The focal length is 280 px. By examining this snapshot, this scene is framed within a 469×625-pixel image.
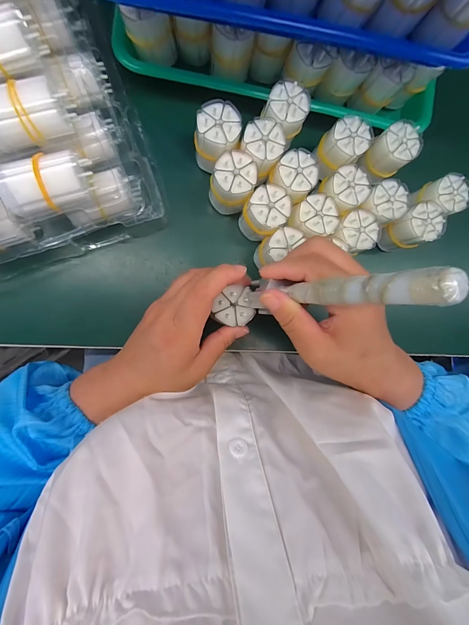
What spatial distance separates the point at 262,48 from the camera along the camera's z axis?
0.843 feet

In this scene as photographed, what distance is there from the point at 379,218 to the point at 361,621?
0.895 feet

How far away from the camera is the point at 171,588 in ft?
0.431

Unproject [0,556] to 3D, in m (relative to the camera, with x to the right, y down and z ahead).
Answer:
(-0.138, 0.143, 0.168)

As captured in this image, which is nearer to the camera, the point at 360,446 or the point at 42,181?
the point at 360,446

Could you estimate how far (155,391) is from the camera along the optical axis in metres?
0.236

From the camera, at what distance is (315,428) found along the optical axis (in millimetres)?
188

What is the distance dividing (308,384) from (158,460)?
13.3 centimetres

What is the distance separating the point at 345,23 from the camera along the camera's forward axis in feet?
0.718

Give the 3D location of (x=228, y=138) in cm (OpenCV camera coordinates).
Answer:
(-0.5, -15.1, 24.0)

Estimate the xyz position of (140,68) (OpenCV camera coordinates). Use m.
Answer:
(-0.091, -0.238, 0.267)

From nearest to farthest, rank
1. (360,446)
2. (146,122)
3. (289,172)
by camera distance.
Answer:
(360,446)
(289,172)
(146,122)

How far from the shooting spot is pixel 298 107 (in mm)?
246

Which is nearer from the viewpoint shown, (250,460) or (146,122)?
(250,460)

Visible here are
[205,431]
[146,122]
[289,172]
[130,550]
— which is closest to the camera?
[130,550]

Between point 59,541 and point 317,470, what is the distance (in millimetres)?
148

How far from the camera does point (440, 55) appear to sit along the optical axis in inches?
9.39

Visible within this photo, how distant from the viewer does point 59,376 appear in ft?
0.948

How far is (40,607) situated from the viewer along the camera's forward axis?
12.7 cm

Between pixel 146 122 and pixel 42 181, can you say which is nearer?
pixel 42 181

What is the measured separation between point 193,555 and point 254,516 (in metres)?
0.035

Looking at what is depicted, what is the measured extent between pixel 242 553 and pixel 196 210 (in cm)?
27.6

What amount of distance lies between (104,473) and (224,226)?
236mm
